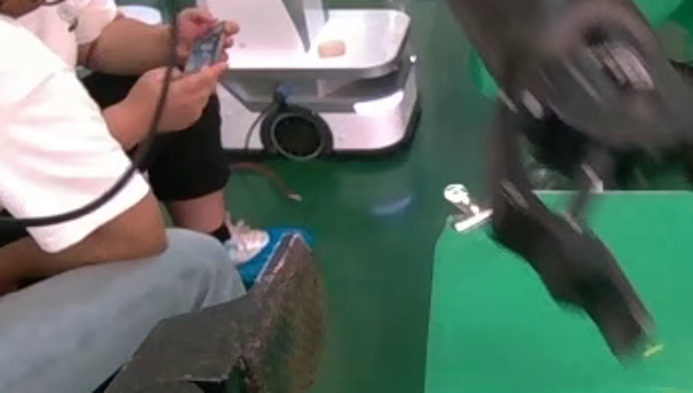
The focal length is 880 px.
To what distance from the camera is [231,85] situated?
230.0 cm

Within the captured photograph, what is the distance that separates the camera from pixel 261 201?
88.79 inches

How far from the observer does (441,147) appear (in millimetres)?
2376

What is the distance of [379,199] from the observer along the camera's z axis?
7.235ft

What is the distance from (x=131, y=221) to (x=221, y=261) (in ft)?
0.508

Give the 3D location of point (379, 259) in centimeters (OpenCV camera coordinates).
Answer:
(8.1, 14.3, 200.7)

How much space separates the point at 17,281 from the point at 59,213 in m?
0.222

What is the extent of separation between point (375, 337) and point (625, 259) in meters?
1.045

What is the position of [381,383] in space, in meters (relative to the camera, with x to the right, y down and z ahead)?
(0.070, 0.353, 1.668)

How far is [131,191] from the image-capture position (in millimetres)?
1061

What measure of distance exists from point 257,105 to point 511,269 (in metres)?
1.612

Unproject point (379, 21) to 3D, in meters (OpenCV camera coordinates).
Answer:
(0.098, -0.479, 2.433)

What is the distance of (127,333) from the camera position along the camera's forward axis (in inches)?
44.19

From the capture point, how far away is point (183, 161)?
169.8cm

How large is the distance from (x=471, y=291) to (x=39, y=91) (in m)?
0.461

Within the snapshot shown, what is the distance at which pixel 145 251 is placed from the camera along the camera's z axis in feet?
3.710

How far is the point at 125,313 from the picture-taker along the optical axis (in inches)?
44.03
